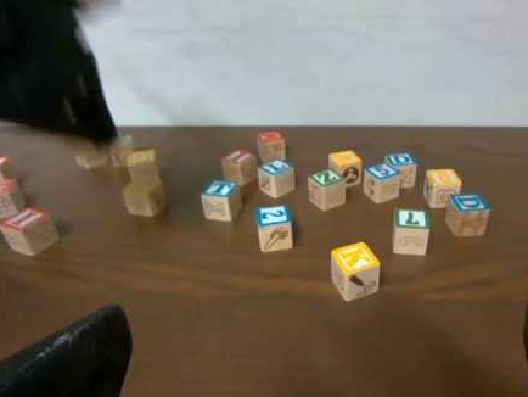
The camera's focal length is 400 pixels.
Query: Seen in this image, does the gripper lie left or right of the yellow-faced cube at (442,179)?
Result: left
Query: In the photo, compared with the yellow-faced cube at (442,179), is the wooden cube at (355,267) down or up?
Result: down
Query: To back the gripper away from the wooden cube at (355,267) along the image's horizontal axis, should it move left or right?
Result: left
